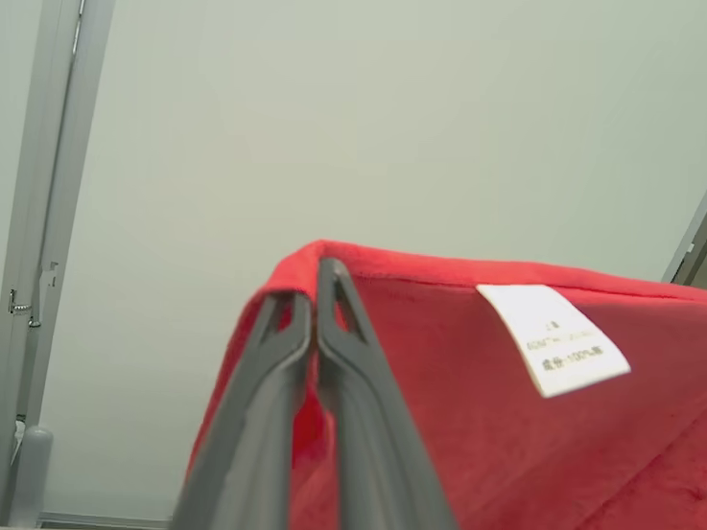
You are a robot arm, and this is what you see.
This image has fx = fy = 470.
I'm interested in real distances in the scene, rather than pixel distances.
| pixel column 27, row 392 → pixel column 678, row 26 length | 41.0 inches |
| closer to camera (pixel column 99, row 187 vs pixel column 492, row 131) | pixel column 99, row 187 |
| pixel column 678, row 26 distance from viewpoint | 27.1 inches |
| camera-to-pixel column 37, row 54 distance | 18.0 inches |
